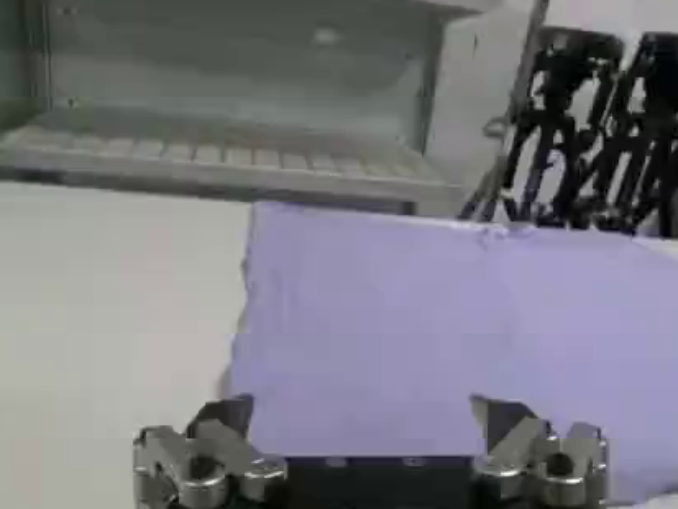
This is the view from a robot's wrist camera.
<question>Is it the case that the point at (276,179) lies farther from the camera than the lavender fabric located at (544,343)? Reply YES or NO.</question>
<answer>YES</answer>
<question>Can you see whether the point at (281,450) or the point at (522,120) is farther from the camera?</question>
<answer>point at (522,120)</answer>
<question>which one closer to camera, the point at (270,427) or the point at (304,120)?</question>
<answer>point at (270,427)</answer>
